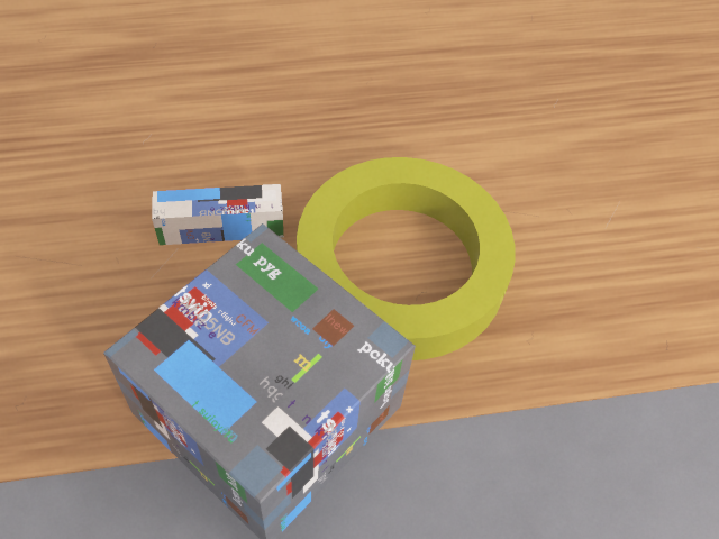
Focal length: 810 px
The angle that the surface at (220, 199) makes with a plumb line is 90 degrees.
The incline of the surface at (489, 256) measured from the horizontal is 0 degrees.
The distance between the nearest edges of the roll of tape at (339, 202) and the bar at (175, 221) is 1.0 cm.
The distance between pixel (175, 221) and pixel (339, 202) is 8.6 cm.
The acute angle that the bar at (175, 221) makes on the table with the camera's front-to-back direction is 79 degrees.
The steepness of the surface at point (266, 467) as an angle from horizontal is 0 degrees.
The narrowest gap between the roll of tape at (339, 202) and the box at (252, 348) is 0.6 cm.
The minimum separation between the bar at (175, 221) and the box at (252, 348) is 3.7 cm.
